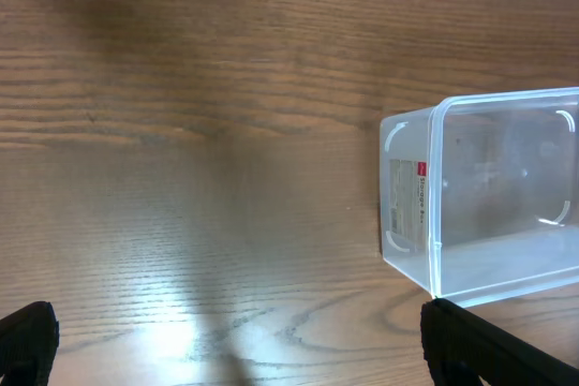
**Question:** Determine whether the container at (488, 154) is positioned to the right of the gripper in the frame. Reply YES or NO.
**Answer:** YES

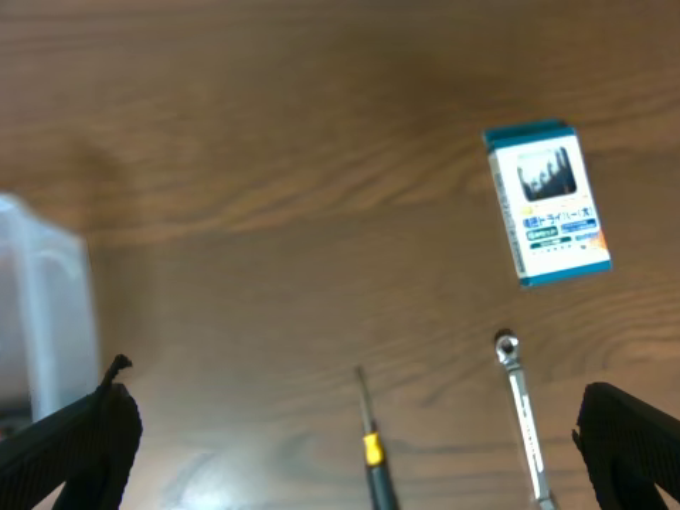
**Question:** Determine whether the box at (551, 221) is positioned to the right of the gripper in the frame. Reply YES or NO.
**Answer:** YES

